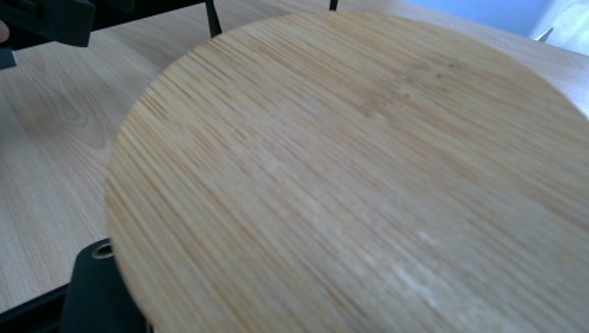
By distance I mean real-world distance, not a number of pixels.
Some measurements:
Operator: Between the spot at pixel <270, 161> and the spot at pixel <60, 258>, what's the distance? Roughly is fine.
Robot: 177 mm.
Operator: Is the spot at pixel <353, 92> less than 30 mm out from the lens?
Robot: Nope.
Operator: If you measured from the camera, would the spot at pixel <34, 113> or the spot at pixel <60, 258> be closer?
Robot: The spot at pixel <60, 258>.
Operator: farther from camera: the spot at pixel <270, 161> or the spot at pixel <21, 153>?
Robot: The spot at pixel <21, 153>.
Operator: When you look at this photo, can you tell me which of the two, the spot at pixel <36, 118> or the spot at pixel <140, 70>, is positioned farther away from the camera that took it?
Robot: The spot at pixel <140, 70>.
